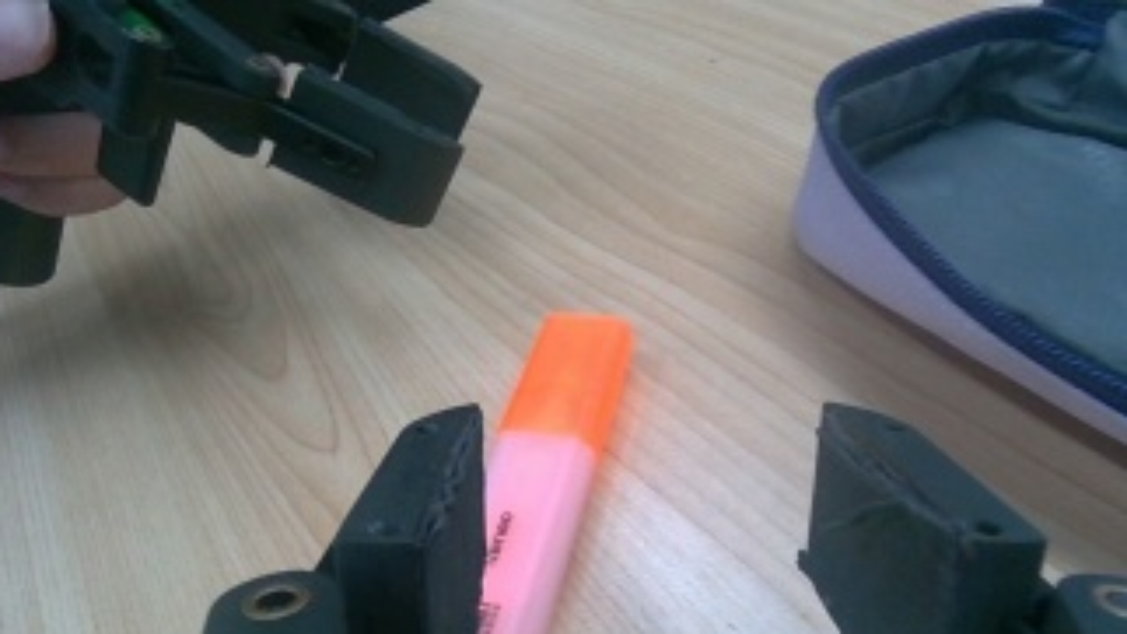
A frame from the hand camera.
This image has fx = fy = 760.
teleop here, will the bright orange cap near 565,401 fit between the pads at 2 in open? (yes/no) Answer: yes
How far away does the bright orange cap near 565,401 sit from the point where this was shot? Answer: 7.0 in
